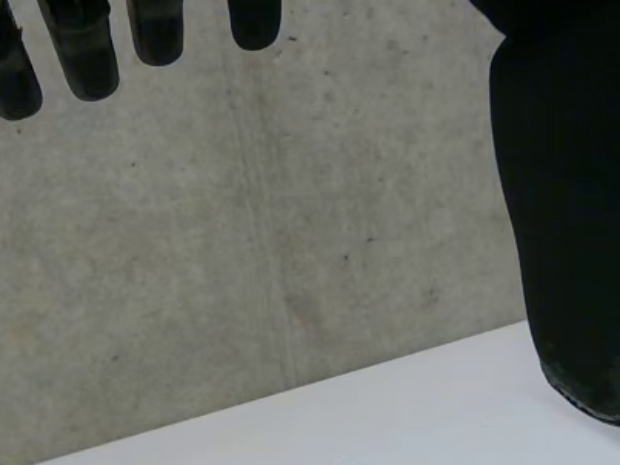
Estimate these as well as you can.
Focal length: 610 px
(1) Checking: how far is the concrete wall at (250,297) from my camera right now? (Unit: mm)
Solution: 746 mm
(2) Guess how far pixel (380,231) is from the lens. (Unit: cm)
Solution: 79.4 cm
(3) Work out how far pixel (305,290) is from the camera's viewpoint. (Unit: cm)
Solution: 76.9 cm
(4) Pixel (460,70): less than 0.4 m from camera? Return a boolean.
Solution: false
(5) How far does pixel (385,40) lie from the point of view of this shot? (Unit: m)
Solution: 0.770 m
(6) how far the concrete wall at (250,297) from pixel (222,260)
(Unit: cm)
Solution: 5.9 cm
